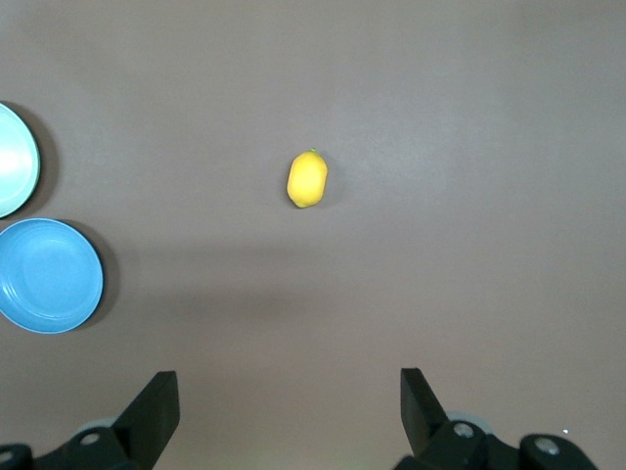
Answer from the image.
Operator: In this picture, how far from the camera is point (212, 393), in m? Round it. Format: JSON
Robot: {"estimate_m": 0.68}
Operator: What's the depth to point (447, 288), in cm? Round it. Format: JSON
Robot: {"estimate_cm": 64}
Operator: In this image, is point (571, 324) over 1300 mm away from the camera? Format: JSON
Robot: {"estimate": false}
